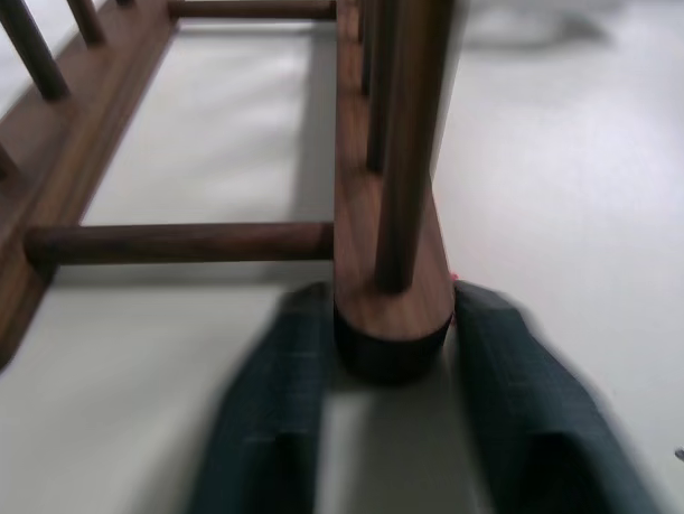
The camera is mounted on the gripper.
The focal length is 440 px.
- farther of pixel (575, 264) and pixel (102, 502): pixel (575, 264)
- pixel (263, 110) z-depth (inches): 6
- Euclidean distance pixel (61, 279) to pixel (240, 142) (inches): 3
